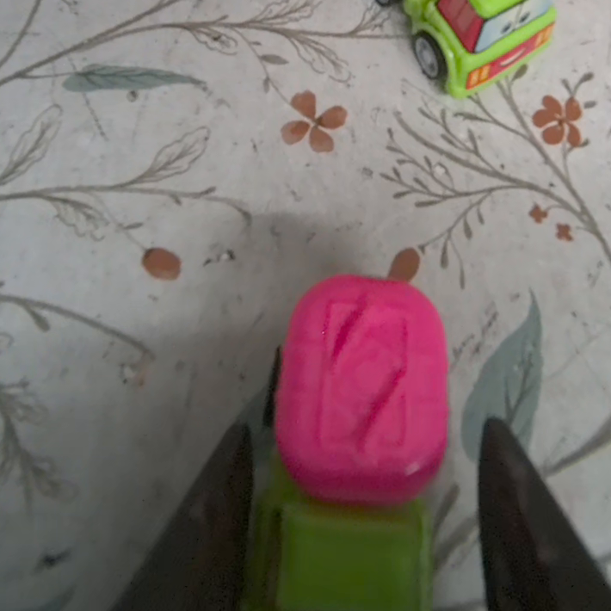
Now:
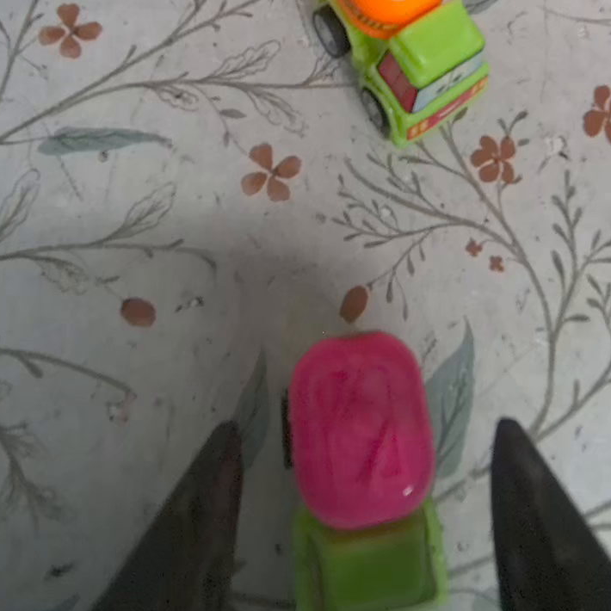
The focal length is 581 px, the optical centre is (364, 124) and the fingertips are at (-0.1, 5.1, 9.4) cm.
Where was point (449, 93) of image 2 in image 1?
[514, 36]
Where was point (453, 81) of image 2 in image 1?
[520, 21]
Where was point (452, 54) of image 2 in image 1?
out of view
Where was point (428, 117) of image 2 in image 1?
[490, 62]
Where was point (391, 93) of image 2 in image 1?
[451, 31]
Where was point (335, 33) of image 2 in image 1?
out of view
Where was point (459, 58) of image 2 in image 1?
out of view
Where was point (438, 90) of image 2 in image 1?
[503, 29]
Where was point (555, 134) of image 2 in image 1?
out of view
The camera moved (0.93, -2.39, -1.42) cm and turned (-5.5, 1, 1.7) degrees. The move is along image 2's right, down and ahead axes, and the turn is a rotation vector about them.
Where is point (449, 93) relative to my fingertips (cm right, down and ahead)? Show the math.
Same point in image 1: (514, 36)
Lens distortion: small
Without the rotation = (514, 36) rotated by (5.5, -1, -1.7) degrees = (503, -26)
Disparity in y = -26 − 93 = -119 px
Pixels from centre = -26 − 124 = -150 px
Depth = (focal length × move down − pixels from centre × move ahead) / disparity = (581 × (-2.39) − (-150) × (-1.42)) / (-119) = (-1388.59 − 213) / (-119) = -1601.59 / (-119) = 13.5 cm
Right of the camera = (x − centre x) × depth / focal length = (449 − 364) × 13.5 / 581 = 2.0 cm
Down from the camera = (y − centre y) × depth / focal length = (93 − 124) × 13.5 / 581 = -0.7 cm
Offset = (right, down, depth) − fingertips = (2.0, -0.7, 13.5) − (-0.1, 5.1, 9.4) = (2.1, -5.8, 4.1) cm
Would closing now pinch that exact spot? no
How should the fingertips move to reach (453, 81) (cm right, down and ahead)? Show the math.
Same point in image 1: (520, 21)
Lens distortion: small
Without the rotation = (520, 21) rotated by (5.5, -1, -1.7) degrees = (509, -42)
Disparity in y = -42 − 81 = -123 px
Pixels from centre = -42 − 124 = -166 px
Depth = (focal length × move down − pixels from centre × move ahead) / disparity = (581 × (-2.39) − (-166) × (-1.42)) / (-123) = (-1388.59 − 235.72) / (-123) = -1624.31 / (-123) = 13.2 cm
Right of the camera = (x − centre x) × depth / focal length = (453 − 364) × 13.2 / 581 = 2.0 cm
Down from the camera = (y − centre y) × depth / focal length = (81 − 124) × 13.2 / 581 = -1.0 cm
Offset = (right, down, depth) − fingertips = (2.0, -1.0, 13.2) − (-0.1, 5.1, 9.4) = (2.1, -6.1, 3.8) cm
Would closing now pinch that exact spot? no
